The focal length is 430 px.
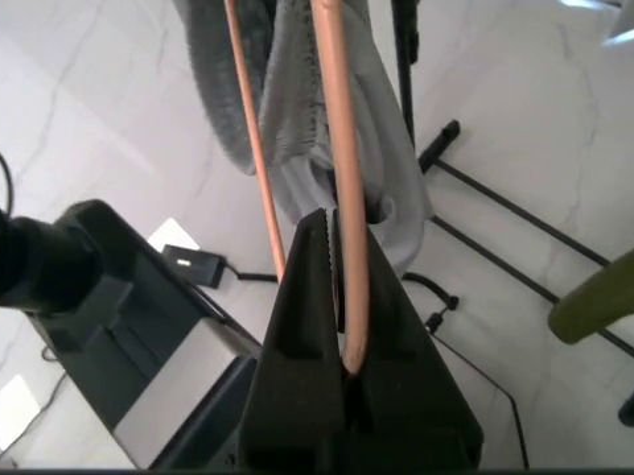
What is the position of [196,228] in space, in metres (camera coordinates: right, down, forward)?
(-0.384, -0.028, 1.330)

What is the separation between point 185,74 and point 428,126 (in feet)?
3.00

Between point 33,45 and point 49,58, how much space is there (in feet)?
0.49

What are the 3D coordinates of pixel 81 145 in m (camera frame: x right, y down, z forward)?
(-0.891, -0.348, 1.549)

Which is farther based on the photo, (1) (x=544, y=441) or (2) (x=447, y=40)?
(2) (x=447, y=40)

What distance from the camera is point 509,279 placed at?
1.10 meters

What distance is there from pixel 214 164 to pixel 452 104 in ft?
2.52

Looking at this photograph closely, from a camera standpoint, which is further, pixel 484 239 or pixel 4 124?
pixel 4 124

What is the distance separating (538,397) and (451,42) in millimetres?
1056

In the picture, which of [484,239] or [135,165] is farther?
[135,165]

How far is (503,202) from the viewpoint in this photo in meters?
1.16

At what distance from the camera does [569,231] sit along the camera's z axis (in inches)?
43.37

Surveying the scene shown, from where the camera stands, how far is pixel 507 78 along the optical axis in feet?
4.19

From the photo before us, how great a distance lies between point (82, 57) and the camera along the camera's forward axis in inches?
67.40

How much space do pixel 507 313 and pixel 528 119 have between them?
556 millimetres

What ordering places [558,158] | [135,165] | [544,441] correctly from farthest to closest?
[135,165] → [558,158] → [544,441]

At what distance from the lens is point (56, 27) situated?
1.82 meters

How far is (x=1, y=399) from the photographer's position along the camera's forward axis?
4.342ft

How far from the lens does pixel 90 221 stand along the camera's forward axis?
0.45m

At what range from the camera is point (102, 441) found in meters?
1.20

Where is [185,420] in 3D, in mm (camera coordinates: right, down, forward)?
(-116, 161, 366)

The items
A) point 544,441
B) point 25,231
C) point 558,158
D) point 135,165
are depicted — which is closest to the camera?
point 25,231

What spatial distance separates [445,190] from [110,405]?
1.03 meters
